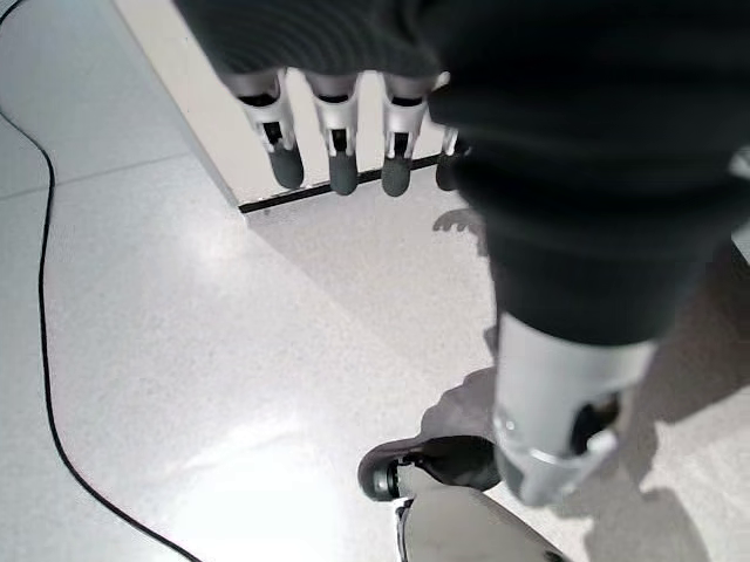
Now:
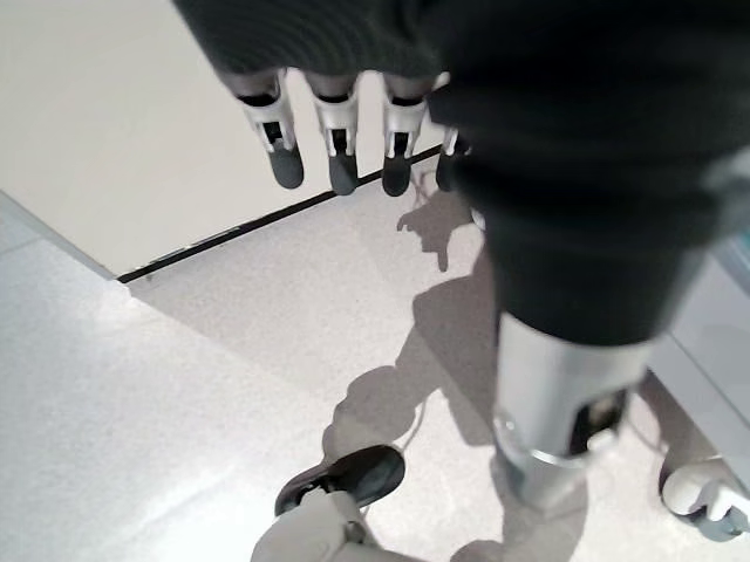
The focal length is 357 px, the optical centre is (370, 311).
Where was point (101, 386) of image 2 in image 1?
[209, 309]
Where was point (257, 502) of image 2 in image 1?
[340, 460]
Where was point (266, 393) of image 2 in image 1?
[364, 351]
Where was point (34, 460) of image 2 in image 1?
[140, 365]
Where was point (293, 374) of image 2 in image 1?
[394, 337]
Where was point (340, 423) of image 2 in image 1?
[437, 400]
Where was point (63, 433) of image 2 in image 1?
[170, 346]
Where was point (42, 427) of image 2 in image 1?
[152, 336]
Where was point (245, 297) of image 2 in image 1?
[355, 249]
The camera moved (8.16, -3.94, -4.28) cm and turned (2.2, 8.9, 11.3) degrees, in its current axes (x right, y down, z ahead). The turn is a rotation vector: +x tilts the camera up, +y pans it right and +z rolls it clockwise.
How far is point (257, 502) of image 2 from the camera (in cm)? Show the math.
Same point in image 1: (340, 460)
Lens distortion: small
Corrected for the turn = (340, 460) rotated by (-2.2, -8.9, -11.3) degrees = (315, 488)
Shift in x = 315 - 257 = 58 px
Pixels from centre = 315 - 370 = -55 px
Depth = (focal length * move right - pixels from centre * move ahead) / shift = (357 * 8.16 - (-55) * (-4.28)) / 58 = (2913.12 - 235.4) / 58 = 2677.72 / 58 = 46.2 cm
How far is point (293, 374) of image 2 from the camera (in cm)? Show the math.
Same point in image 1: (394, 337)
Lens distortion: small
Corrected for the turn = (394, 337) rotated by (-2.2, -8.9, -11.3) degrees = (345, 351)
Shift in x = 345 - 293 = 52 px
Pixels from centre = 345 - 370 = -25 px
Depth = (focal length * move right - pixels from centre * move ahead) / shift = (357 * 8.16 - (-25) * (-4.28)) / 52 = (2913.12 - 107) / 52 = 2806.12 / 52 = 54.0 cm
